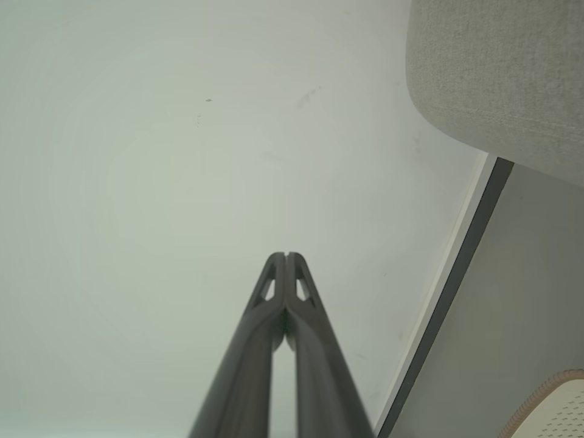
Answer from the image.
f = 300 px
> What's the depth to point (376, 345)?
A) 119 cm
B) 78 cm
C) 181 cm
B)
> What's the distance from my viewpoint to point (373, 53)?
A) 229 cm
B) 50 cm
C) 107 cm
B)
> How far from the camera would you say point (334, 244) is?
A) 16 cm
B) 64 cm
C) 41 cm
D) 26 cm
B)
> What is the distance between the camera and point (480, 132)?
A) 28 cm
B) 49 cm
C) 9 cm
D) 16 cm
A)
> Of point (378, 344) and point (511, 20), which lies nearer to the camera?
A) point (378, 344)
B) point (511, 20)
B)
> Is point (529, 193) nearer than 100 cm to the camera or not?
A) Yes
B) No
A)
